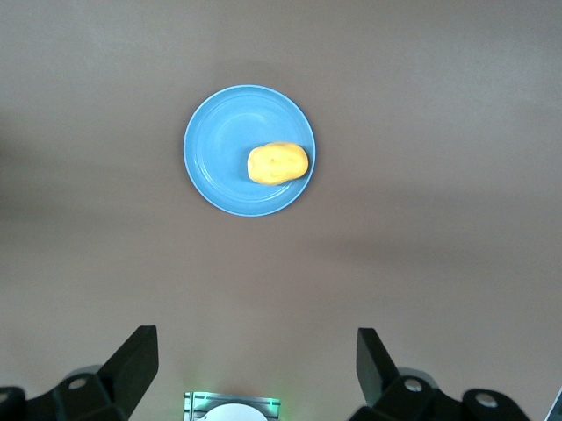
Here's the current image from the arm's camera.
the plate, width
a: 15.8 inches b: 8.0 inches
b
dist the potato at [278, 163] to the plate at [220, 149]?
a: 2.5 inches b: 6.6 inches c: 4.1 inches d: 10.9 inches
c
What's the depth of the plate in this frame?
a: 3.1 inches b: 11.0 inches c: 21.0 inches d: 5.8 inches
c
